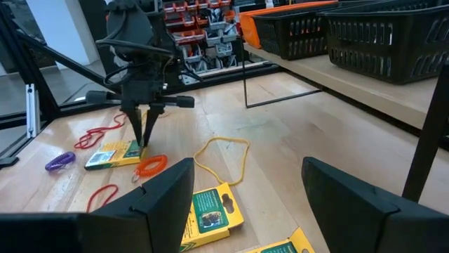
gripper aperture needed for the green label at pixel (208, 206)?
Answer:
approx. 3.3 cm
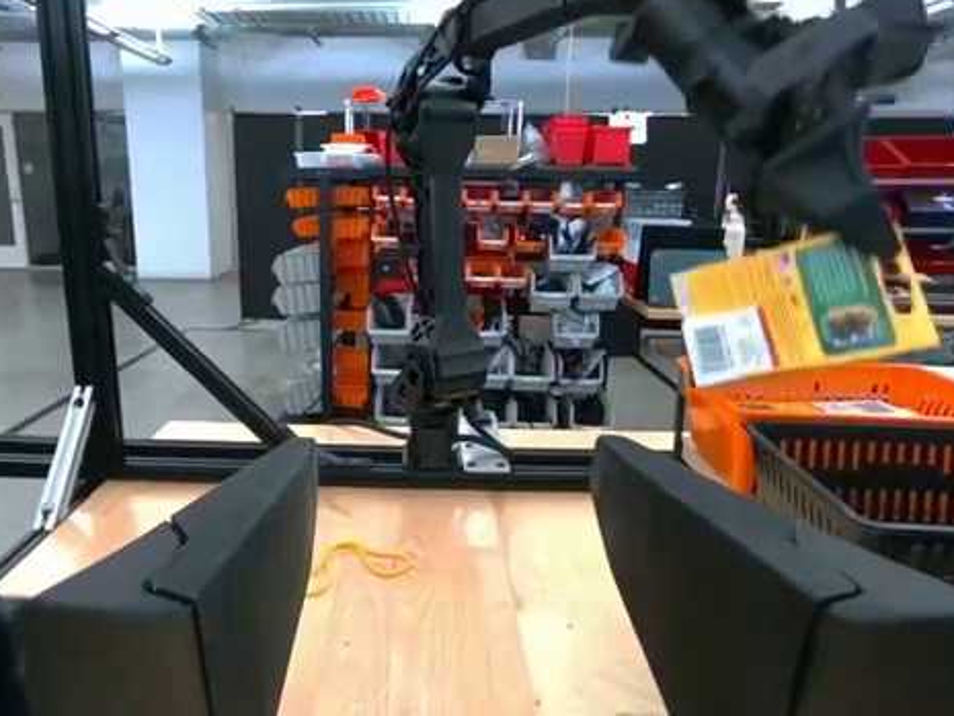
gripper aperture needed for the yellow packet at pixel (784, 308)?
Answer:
approx. 6.9 cm
